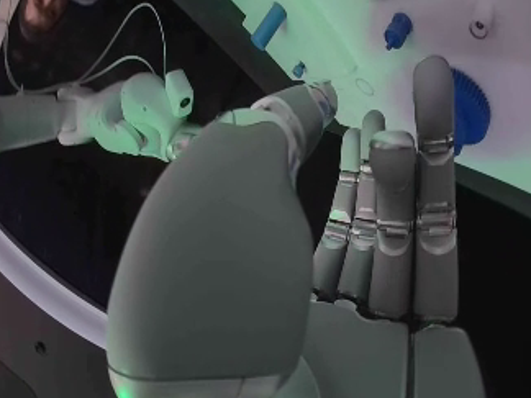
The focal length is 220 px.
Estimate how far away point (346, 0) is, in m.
0.14
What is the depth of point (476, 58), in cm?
9.8
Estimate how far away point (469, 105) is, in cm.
11.5
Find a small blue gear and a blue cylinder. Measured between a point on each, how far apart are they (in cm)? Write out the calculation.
Small blue gear: pixel (474, 113), depth ≈ 11.6 cm
Blue cylinder: pixel (277, 15), depth ≈ 19.4 cm
Difference across the image ≈ 16.1 cm
Depth difference = 19.4 - 11.6 = 7.8 cm
Distance = √(difference across the image² + depth difference²) = √(16.1² + 7.8²) = 17.9 cm
